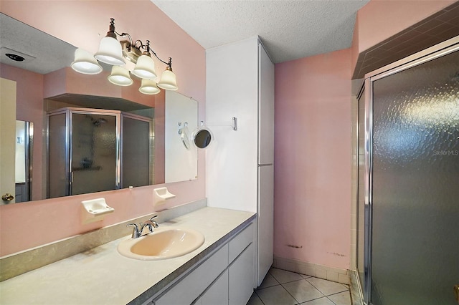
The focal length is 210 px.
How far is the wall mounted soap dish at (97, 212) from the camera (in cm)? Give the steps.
Endpoints: (81, 209), (114, 210)
Physical size: about 17.6 cm
Size in pixels = sqrt((114 - 81)^2 + (210 - 209)^2) = 33 px
Distance from the camera = focal length * physical size / size in pixels = 210 * 17.6 / 33 = 112.0 cm
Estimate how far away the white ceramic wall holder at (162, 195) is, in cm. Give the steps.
Endpoints: (153, 201), (175, 195)
Physical size: about 17.4 cm
Size in pixels = sqrt((175 - 153)^2 + (201 - 195)^2) = 23 px
Distance from the camera = focal length * physical size / size in pixels = 210 * 17.4 / 23 = 158.9 cm
